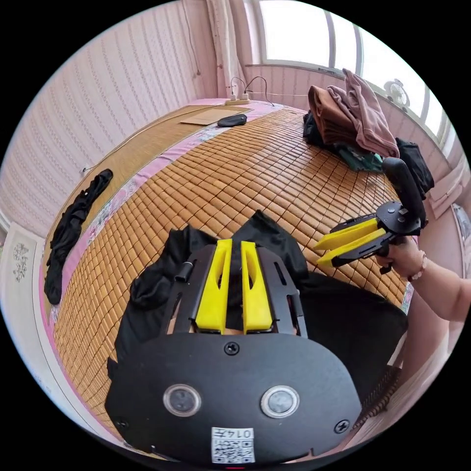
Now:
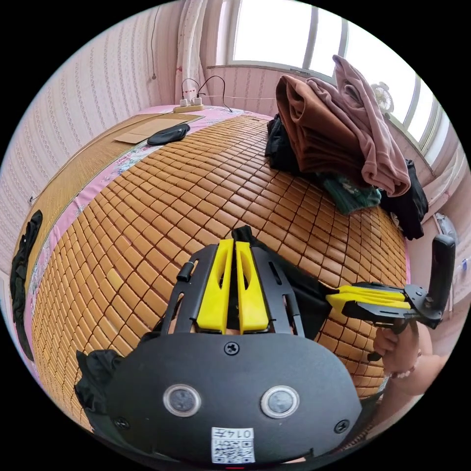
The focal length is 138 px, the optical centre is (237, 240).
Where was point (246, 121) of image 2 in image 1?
[287, 114]
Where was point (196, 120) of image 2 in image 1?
[249, 112]
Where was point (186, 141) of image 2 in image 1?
[247, 126]
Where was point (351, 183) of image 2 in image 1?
[357, 152]
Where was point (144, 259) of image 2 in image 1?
[240, 175]
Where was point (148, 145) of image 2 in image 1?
[218, 126]
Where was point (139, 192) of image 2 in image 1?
[226, 149]
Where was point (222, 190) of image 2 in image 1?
[280, 151]
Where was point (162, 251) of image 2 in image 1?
[251, 173]
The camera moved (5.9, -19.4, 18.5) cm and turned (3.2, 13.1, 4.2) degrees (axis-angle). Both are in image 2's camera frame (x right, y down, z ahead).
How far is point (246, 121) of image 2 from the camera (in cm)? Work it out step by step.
Same point in image 1: (287, 114)
Lens distortion: too large to triangulate
Estimated depth ≈ 51.3 cm
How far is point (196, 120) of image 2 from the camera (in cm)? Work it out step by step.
Same point in image 1: (249, 112)
Lens distortion: too large to triangulate
Estimated depth ≈ 50.7 cm
